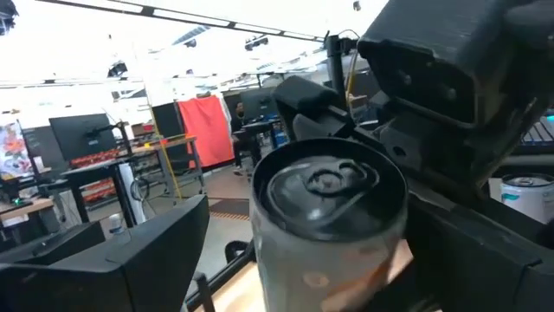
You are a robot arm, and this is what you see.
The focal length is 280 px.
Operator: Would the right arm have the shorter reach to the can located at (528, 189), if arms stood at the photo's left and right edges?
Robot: yes
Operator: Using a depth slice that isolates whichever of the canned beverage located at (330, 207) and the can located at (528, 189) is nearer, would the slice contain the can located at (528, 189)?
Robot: no
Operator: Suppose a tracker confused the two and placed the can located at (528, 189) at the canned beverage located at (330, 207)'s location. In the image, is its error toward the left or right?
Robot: left
